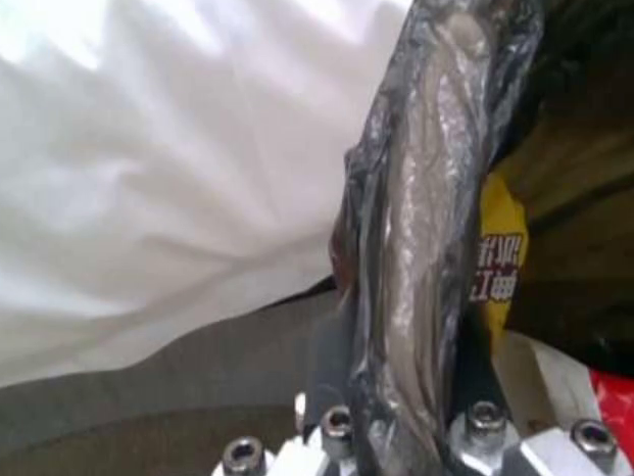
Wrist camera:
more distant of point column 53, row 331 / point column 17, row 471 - Point column 17, row 471.
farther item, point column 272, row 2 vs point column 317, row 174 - Point column 317, row 174.
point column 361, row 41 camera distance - 27.5 centimeters.
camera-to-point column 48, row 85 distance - 26.7 centimeters.
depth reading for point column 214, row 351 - 55.4 centimeters.
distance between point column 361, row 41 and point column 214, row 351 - 35.7 centimeters.
